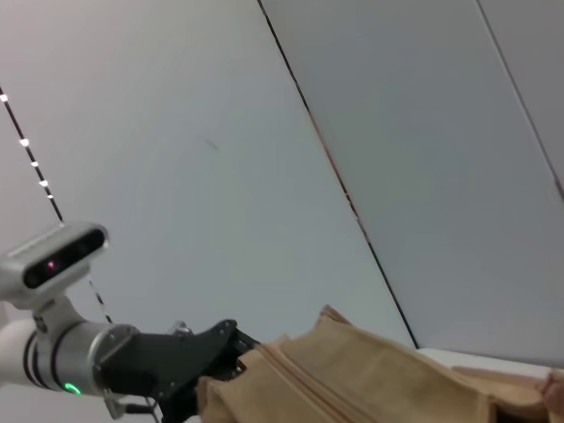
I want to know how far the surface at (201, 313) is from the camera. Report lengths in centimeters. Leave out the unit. 87.6
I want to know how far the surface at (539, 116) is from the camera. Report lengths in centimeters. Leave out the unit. 63.4
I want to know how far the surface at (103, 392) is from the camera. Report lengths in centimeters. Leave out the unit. 47.1
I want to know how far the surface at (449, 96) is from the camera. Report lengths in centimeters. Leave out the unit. 72.6
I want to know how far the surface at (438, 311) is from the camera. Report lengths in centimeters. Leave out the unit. 91.3
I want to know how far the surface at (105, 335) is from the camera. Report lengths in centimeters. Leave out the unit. 47.8
